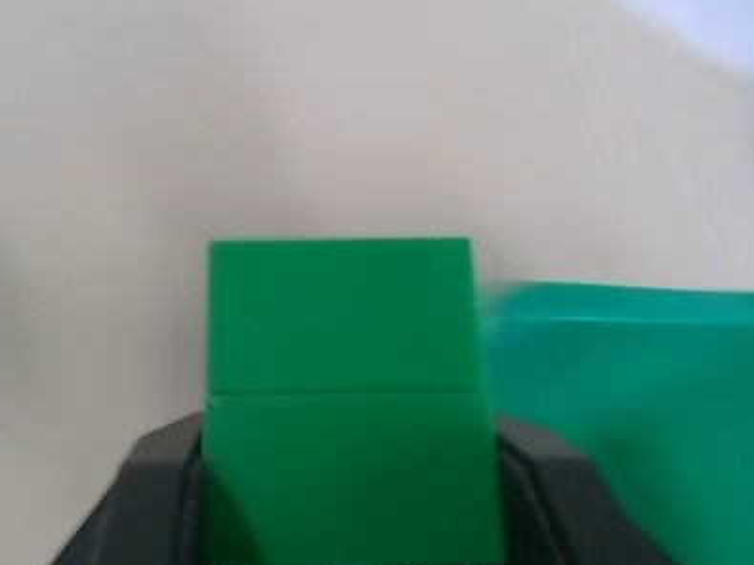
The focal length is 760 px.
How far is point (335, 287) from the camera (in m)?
0.09
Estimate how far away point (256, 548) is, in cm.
7.6
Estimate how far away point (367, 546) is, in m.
0.08
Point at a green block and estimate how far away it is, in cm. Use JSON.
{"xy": [308, 315], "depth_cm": 8.5}
